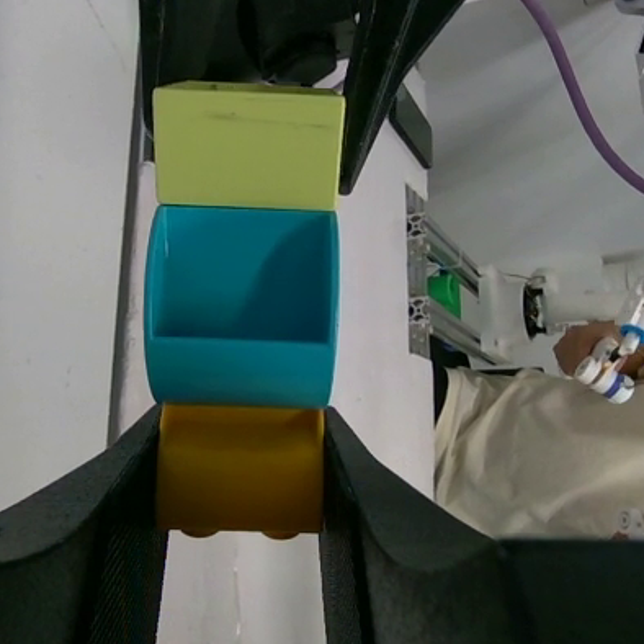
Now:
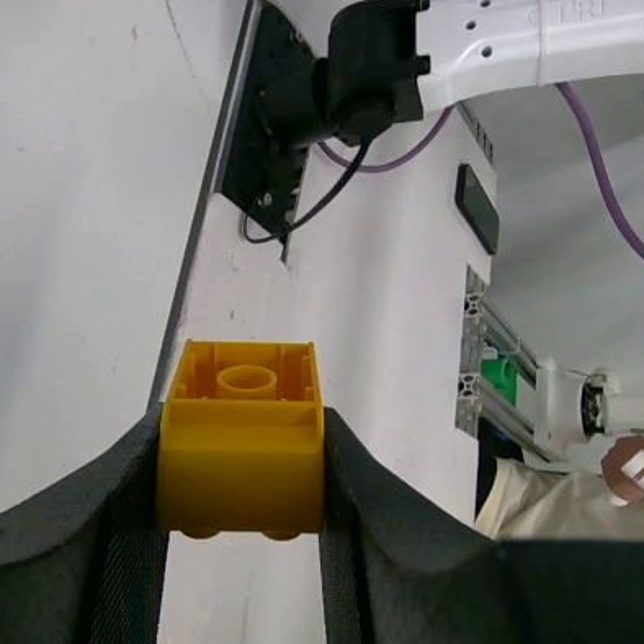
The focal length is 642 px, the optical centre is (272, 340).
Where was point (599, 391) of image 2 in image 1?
[538, 292]
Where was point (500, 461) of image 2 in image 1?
[451, 372]
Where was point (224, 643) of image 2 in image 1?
[221, 626]
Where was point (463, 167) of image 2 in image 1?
hidden
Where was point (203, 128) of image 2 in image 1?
[122, 87]
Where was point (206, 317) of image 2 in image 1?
hidden
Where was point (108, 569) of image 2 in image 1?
on the gripper
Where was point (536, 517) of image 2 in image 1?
[490, 421]
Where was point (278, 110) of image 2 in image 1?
[203, 55]
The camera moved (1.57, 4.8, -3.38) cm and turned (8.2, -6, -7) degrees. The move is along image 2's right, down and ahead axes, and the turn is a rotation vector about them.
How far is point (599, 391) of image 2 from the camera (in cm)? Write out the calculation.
Match in image 1: (538, 292)
Lens distortion: small
Corrected for the turn = (538, 292) rotated by (-8.2, 6, 7) degrees = (620, 423)
Disparity in y = 423 - 391 = 32 px
Pixels from centre = 423 - 340 = 83 px
Depth = (focal length · move down - pixels from centre · move ahead) / disparity = (642 · 4.8 - 83 · (-3.38)) / 32 = (3081.6 - (-280.54)) / 32 = 3362.14 / 32 = 105.1 cm
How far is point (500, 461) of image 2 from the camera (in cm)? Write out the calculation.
Match in image 1: (451, 372)
Lens distortion: small
Corrected for the turn = (451, 372) rotated by (-8.2, 6, 7) degrees = (519, 495)
Disparity in y = 495 - 461 = 34 px
Pixels from centre = 495 - 340 = 155 px
Depth = (focal length · move down - pixels from centre · move ahead) / disparity = (642 · 4.8 - 155 · (-3.38)) / 34 = (3081.6 - (-523.9)) / 34 = 3605.5 / 34 = 106.0 cm
